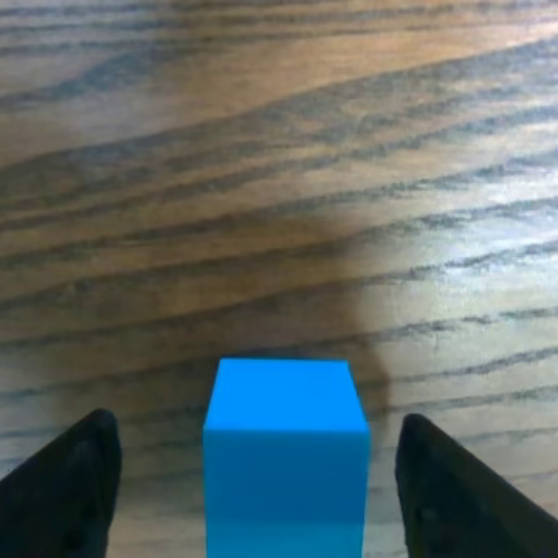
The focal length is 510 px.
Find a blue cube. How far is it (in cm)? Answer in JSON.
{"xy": [285, 433], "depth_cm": 7.7}
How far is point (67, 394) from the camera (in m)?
0.103
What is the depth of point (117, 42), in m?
0.087
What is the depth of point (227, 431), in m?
0.077
